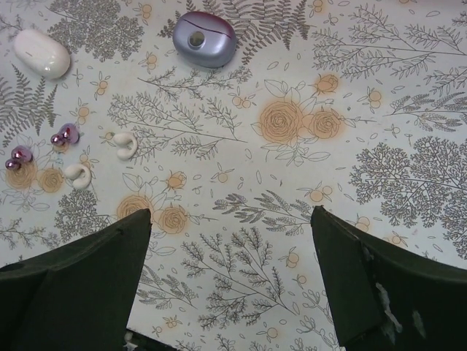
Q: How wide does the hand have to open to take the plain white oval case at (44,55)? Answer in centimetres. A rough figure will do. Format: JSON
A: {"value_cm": 4}
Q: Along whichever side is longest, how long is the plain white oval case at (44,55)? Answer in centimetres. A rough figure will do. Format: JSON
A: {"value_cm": 6}
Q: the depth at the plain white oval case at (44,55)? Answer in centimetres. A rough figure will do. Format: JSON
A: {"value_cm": 30}
